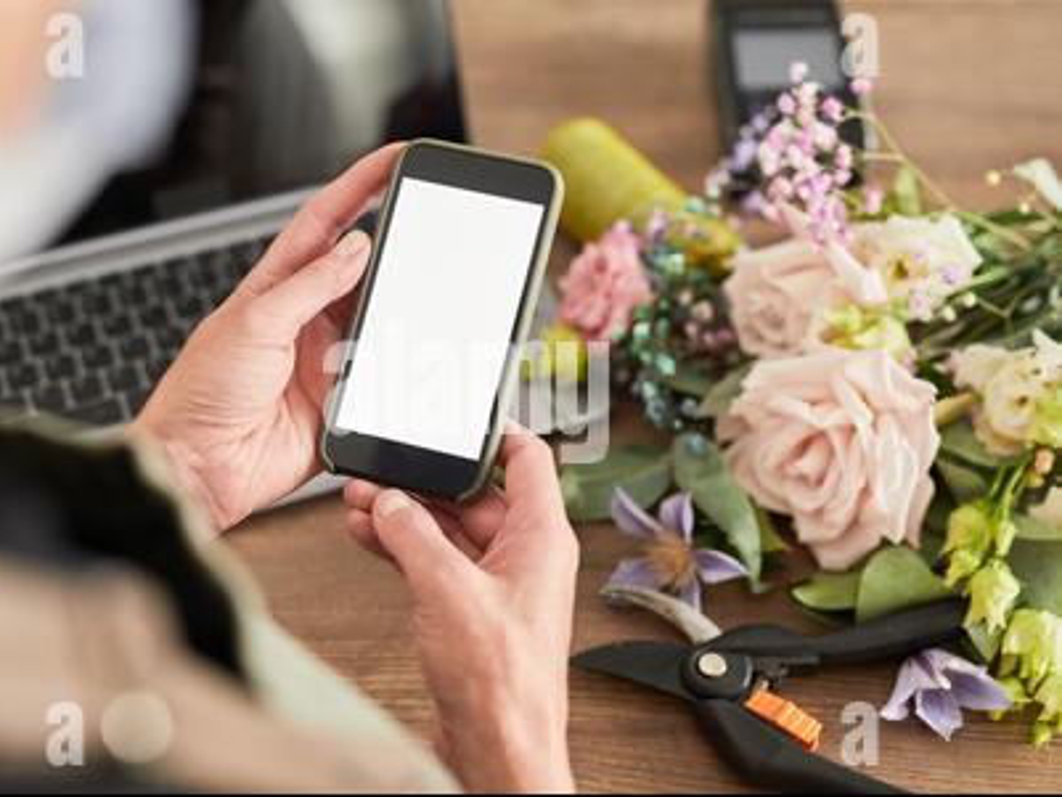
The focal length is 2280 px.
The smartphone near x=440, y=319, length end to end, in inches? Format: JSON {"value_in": 5.6}
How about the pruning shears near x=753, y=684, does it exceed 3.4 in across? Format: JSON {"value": false}
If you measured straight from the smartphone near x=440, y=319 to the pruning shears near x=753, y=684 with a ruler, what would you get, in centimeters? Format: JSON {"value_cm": 20.1}
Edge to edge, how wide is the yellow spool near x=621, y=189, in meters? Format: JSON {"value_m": 0.048}
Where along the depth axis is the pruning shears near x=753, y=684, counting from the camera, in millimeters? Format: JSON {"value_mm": 952}
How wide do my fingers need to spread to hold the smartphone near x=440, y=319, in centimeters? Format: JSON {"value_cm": 6.9}
